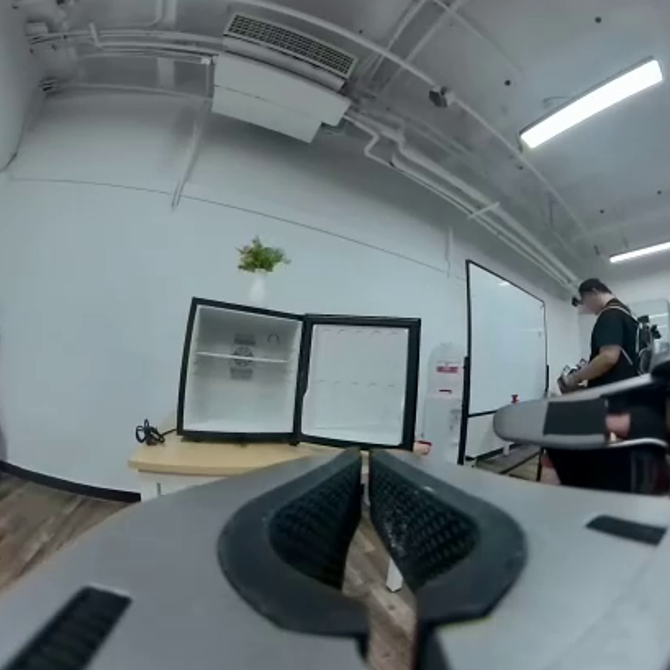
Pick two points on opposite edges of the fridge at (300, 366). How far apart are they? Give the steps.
Physical size ≈ 47.2 cm
Edges: (294, 440), (305, 315)
Size in pixels = √((305 − 294)² + (440 − 315)²) = 125 px
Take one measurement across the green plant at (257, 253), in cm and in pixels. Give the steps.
Physical size ≈ 19.9 cm
Edges: (239, 253), (284, 253)
Size in pixels = 284 − 239 = 45 px
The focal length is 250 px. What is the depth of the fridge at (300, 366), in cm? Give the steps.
Depth = focal length × physical size ÷ size in pixels = 250 × 47.2 ÷ 125 = 94.4 cm
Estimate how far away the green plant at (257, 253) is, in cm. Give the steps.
Depth = focal length × physical size ÷ size in pixels = 250 × 19.9 ÷ 45 = 110.6 cm
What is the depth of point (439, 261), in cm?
265.7
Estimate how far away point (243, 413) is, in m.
0.98
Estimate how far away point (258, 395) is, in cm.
102.5
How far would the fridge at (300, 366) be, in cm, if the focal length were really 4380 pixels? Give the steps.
Depth = focal length × physical size ÷ size in pixels = 4380 × 47.2 ÷ 125 = 1653.9 cm
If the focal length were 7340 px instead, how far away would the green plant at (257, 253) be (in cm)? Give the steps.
Depth = focal length × physical size ÷ size in pixels = 7340 × 19.9 ÷ 45 = 3245.9 cm
